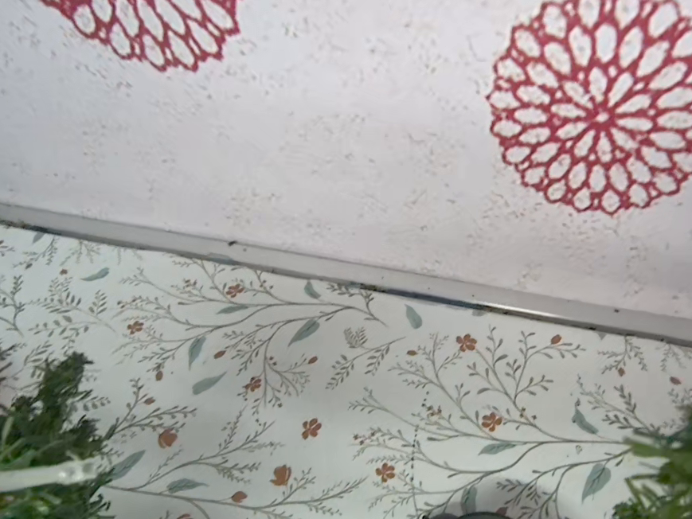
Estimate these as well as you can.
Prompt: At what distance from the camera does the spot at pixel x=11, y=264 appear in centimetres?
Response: 67

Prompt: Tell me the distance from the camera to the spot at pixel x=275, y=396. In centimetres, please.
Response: 48

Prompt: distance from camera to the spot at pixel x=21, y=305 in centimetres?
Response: 62

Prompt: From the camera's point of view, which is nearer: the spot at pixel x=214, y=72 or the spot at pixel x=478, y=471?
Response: spot at pixel x=478, y=471

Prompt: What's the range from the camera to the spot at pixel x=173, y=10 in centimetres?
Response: 47

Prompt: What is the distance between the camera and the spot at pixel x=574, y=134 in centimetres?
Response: 39

